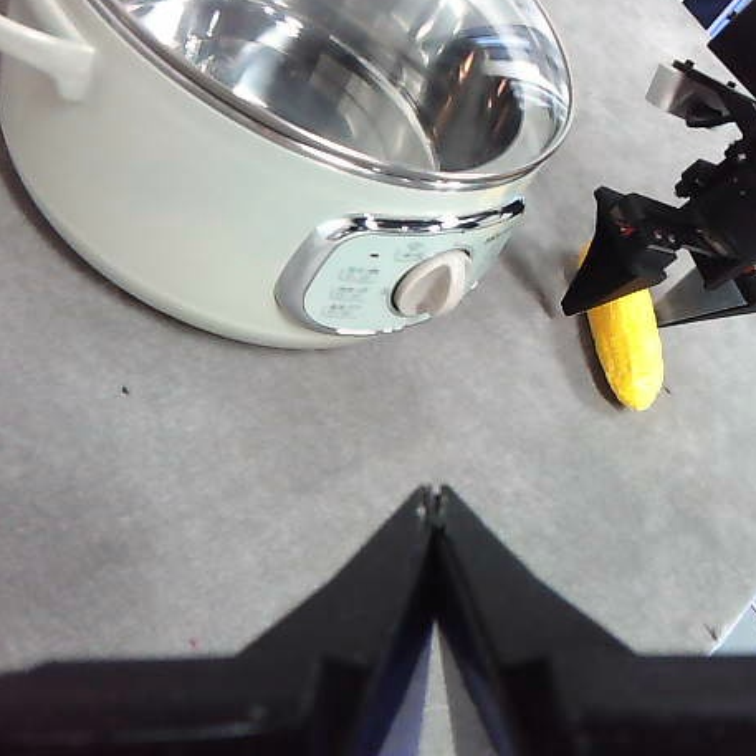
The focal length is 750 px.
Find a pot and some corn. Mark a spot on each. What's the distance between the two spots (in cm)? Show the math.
Pot: pixel (174, 194), depth ≈ 28.2 cm
Corn: pixel (622, 343), depth ≈ 47.0 cm
Gap in the image plane ≈ 22.2 cm
Depth gap = 47.0 - 28.2 = 18.8 cm
Total distance = sqrt(gap in the image plane^2 + depth gap^2) = sqrt(22.2^2 + 18.8^2) = 29.1 cm
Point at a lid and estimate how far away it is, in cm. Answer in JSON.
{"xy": [356, 62], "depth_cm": 44.4}
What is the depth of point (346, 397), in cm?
38.3
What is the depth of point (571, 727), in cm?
5.1
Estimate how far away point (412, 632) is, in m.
0.10
